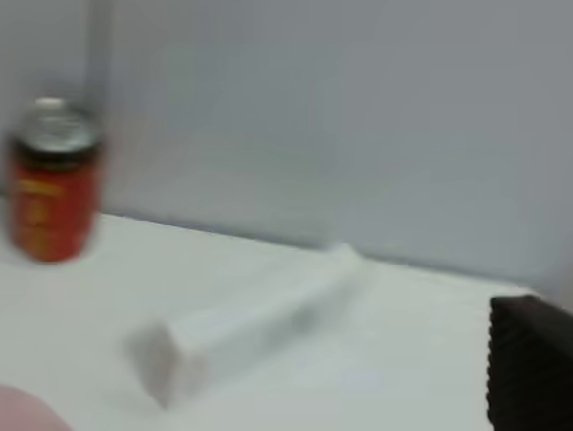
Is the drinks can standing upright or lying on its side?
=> The can is standing upright.
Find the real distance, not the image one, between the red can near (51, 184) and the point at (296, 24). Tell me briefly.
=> Just about 19.6 centimeters.
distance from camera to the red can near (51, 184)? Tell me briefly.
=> 56.0 centimeters, roughly.
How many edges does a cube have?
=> A cube has twelve edges.
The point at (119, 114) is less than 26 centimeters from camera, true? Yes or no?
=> No
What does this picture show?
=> A blurry view of a pale tabletop with a drinks can and a long box-like object on it, a dark ridged shape at the right edge and a pinkish shape in the bottom left corner.
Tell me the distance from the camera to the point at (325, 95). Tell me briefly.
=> 59.0 centimeters from the camera.
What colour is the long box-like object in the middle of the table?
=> It is mostly white.
